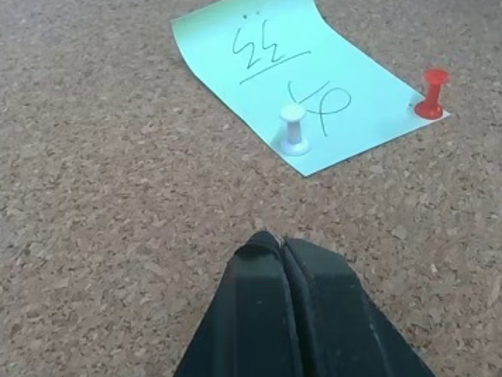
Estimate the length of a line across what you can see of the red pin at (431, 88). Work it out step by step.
Real size ≈ 1.4 cm
Opposite edges: (427, 119), (435, 68)
Apparent size = √((435 − 427)² + (119 − 68)²) = 52 px
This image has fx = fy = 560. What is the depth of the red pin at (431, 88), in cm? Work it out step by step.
Distance from the camera = focal length × real size / apparent size = 560 × 1.4 / 52 = 15.1 cm
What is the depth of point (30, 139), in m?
0.150
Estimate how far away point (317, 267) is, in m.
0.086
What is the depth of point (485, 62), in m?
0.171
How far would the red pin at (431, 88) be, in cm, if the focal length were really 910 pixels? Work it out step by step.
Distance from the camera = focal length × real size / apparent size = 910 × 1.4 / 52 = 24.5 cm
